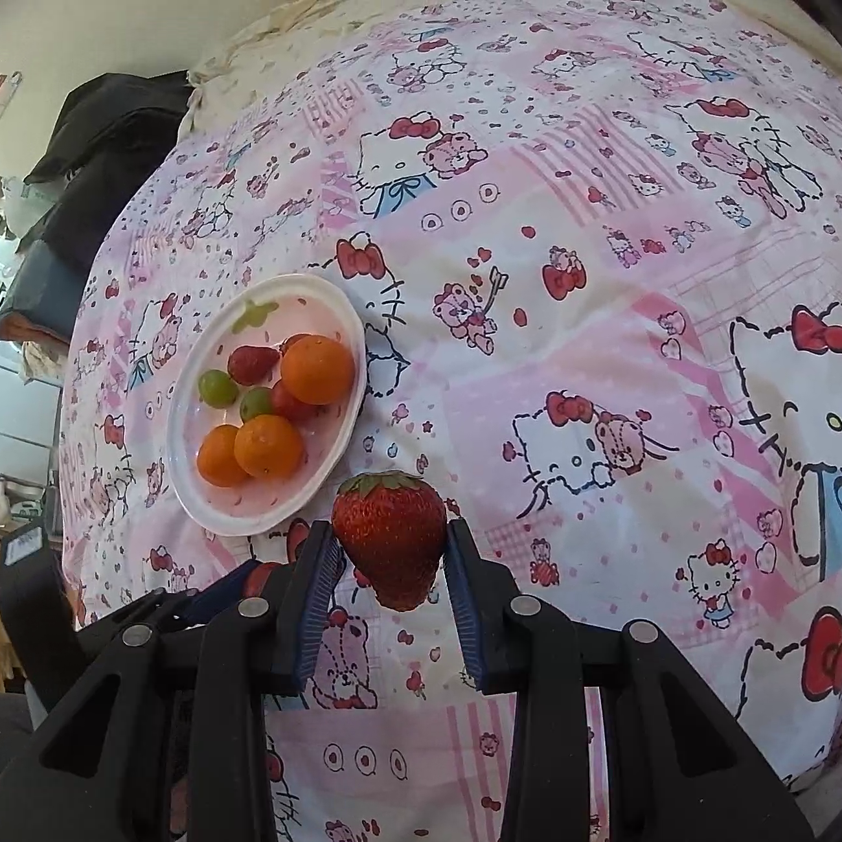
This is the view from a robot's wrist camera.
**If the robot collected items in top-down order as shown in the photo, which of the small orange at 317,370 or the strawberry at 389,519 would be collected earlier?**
the small orange

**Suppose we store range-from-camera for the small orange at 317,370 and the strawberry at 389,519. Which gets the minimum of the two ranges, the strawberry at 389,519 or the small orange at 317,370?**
the strawberry

